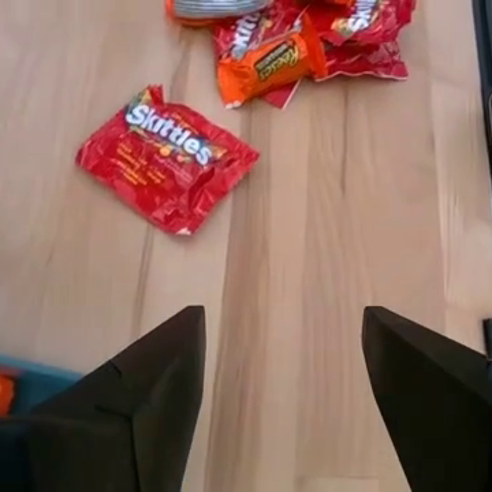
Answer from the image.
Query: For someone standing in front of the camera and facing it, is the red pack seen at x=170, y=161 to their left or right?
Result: right
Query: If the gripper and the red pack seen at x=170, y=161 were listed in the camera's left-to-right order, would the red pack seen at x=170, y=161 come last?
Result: no
